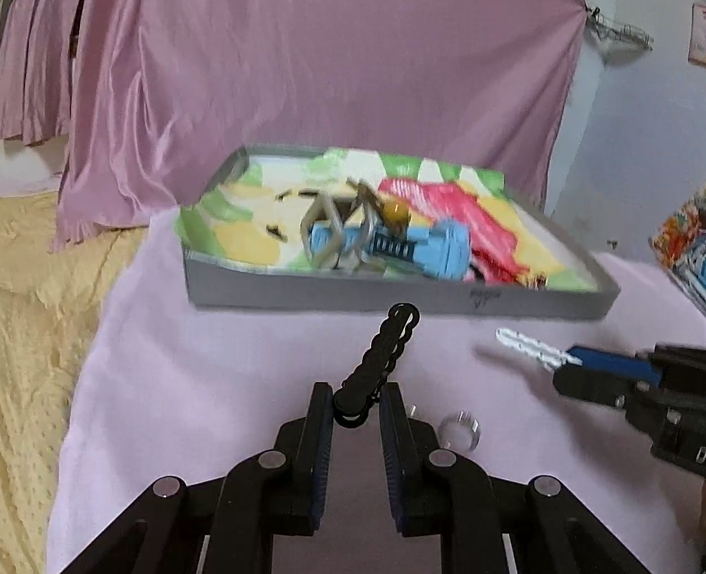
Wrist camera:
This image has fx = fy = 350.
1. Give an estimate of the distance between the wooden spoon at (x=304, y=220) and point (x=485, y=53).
Not visible
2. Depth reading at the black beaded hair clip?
13.0 cm
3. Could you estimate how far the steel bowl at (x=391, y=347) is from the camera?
Can't see any steel bowl
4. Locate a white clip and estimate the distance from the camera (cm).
(x=530, y=346), 16.4 cm
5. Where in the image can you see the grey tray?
(x=351, y=294)
